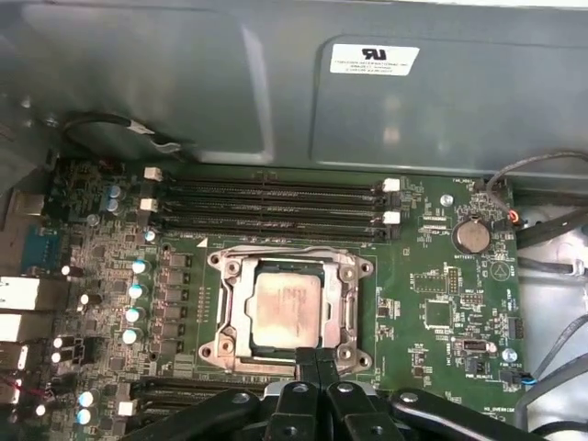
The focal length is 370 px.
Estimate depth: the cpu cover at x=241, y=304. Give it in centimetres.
21.7

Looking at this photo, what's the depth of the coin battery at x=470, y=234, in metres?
0.225

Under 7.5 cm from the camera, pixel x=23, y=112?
No

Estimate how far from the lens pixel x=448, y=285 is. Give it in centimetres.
22.5

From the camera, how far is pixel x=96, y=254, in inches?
9.0

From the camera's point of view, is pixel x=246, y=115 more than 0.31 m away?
No

